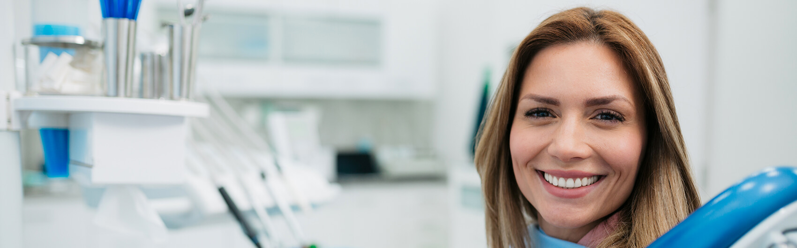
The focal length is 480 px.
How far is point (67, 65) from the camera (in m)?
0.68
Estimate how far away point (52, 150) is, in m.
0.74
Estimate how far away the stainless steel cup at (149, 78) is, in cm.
68.0
